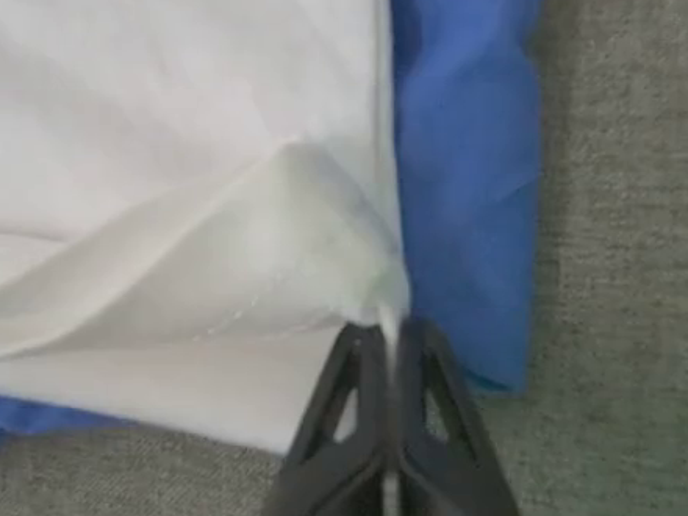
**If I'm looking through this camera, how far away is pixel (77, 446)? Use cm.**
It's about 14.8 centimetres away.

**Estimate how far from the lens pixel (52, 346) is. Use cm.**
12.4 centimetres from the camera.

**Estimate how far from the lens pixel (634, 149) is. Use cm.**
Pixel (634, 149) sits about 10.8 centimetres away.

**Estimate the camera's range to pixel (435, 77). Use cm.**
Somewhere near 10.5 centimetres.

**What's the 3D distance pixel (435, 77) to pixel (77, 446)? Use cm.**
Roughly 9.7 centimetres in a straight line.

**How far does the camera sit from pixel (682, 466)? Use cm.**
Around 10.3 centimetres.

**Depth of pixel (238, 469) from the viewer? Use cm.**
Around 13.3 centimetres.

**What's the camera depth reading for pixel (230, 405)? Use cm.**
Looks like 11.5 centimetres.

